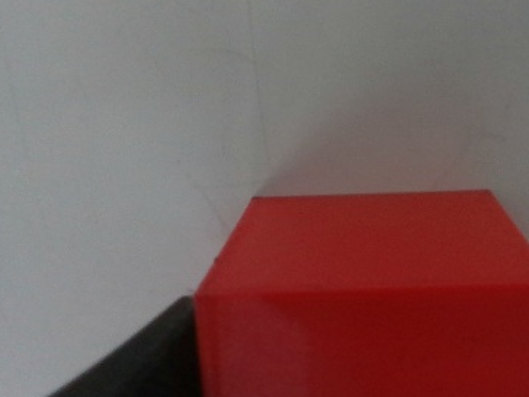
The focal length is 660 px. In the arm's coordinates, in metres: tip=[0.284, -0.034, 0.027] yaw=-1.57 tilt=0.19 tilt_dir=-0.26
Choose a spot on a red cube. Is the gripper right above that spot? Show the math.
Red cube: at (377, 294)
Where the gripper would land: (397, 358)
Error right in the image ≈ -0.006 m
Error up in the image ≈ 0.023 m
Image right, in the arm's axes = (cos(yaw), sin(yaw)) = (cos(-1.57), sin(-1.57)) = (0.001, -1.000)
Image up, in the arm's axes = (-sin(yaw), cos(yaw)) = (1.000, 0.001)
Move = error right · image right + error up · image up = -0.006 · (0.001, -1.000) + 0.023 · (1.000, 0.001) = (0.023, 0.006) m
New position = tip + move = (0.284, -0.034) + (0.023, 0.006) = (0.307, -0.028) m
Distance to move = √(0.023² + 0.006²) = 0.024 m
Lined up (within 0.02 m)? 0.024 ≥ 0.02, so no
